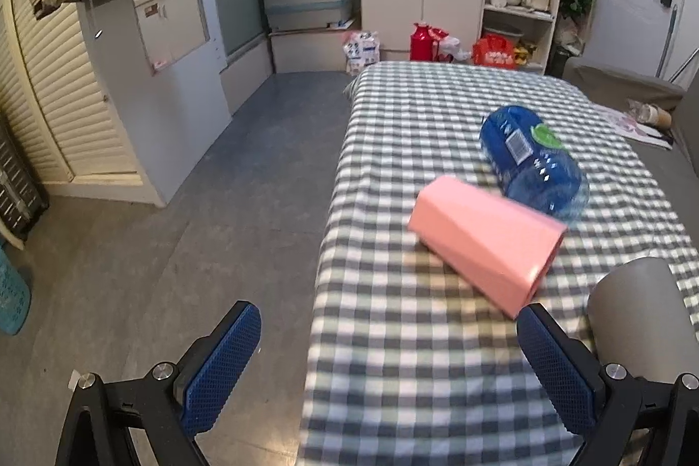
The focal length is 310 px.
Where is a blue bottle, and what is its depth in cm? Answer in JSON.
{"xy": [536, 172], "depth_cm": 21.3}
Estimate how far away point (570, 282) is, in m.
0.212
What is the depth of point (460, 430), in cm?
14.7
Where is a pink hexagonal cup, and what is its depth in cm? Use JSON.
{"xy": [502, 245], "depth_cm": 17.0}
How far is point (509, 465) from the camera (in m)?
0.128
